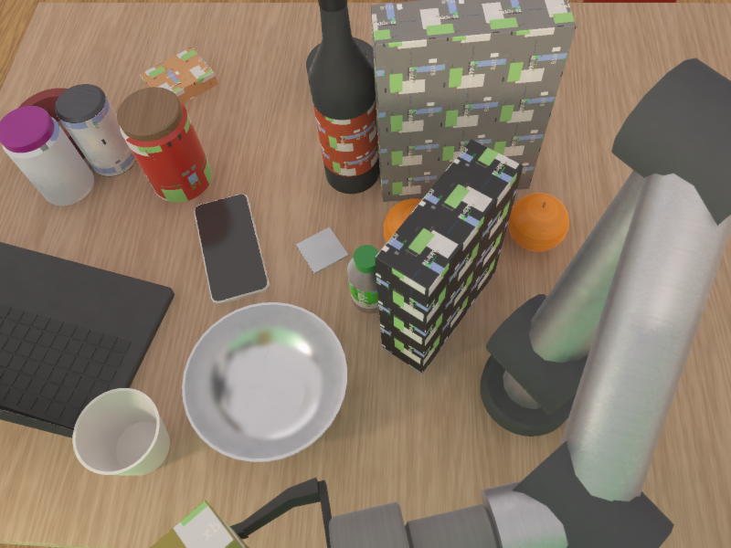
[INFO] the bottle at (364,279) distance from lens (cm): 74
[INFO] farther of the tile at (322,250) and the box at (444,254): tile
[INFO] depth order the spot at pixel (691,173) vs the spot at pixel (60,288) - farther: spot at pixel (60,288)
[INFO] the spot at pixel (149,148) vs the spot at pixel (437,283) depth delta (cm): 21
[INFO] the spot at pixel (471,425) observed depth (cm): 73
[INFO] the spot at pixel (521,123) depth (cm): 76
